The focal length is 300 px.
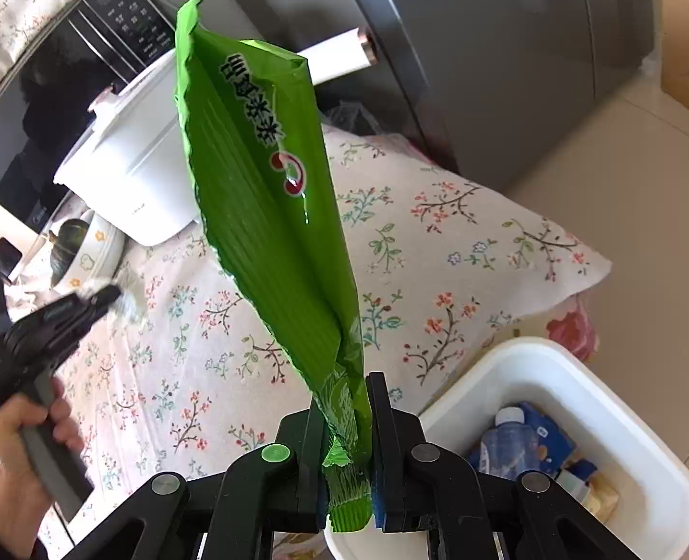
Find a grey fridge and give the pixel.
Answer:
[516, 50]

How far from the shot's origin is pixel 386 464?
0.237ft

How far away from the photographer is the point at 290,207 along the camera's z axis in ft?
0.204

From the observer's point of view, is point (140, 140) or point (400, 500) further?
point (140, 140)

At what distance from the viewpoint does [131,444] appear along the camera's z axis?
26.1 cm

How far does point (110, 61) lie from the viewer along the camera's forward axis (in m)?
0.355

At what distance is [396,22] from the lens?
281 millimetres

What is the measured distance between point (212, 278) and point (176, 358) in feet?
0.299

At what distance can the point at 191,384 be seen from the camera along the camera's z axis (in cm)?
26.7

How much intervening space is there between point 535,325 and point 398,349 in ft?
0.372

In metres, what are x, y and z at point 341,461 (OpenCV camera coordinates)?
(-0.001, 0.053, 0.084)

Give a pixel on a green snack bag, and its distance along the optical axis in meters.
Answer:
[262, 194], 0.059 meters

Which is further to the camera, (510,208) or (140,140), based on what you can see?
(140,140)

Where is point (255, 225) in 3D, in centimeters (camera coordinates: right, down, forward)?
(-1.7, -1.0, 5.8)

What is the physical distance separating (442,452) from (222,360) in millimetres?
237

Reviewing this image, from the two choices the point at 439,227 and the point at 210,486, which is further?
the point at 439,227

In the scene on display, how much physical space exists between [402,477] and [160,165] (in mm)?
389

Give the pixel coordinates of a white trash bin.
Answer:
[637, 449]

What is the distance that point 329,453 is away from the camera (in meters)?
0.084

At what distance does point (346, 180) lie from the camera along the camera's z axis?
28.4 cm
